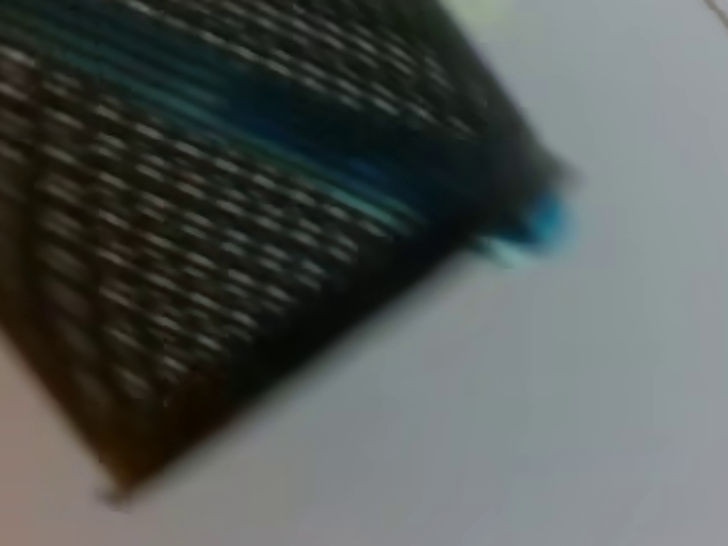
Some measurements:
(1) Along the viewing direction, how far away is pixel (577, 247) in cm?
Solution: About 39 cm.
(2) Give me the range from the camera to pixel (43, 435). (in cm)
Solution: About 33 cm.
(3) pixel (619, 437) vs pixel (417, 172), which is further away
Solution: Pixel (619, 437).
(4) How far back from the lens is pixel (682, 94) in cm?
Solution: About 41 cm.
(5) Determine the distance from pixel (43, 435) to pixel (615, 338). (in cm)
Solution: About 17 cm.
(6) Could you work out the distance between pixel (682, 94) and pixel (346, 478) in cm?
Solution: About 18 cm.
(7) Range to pixel (346, 478) in cm?
Solution: About 35 cm.
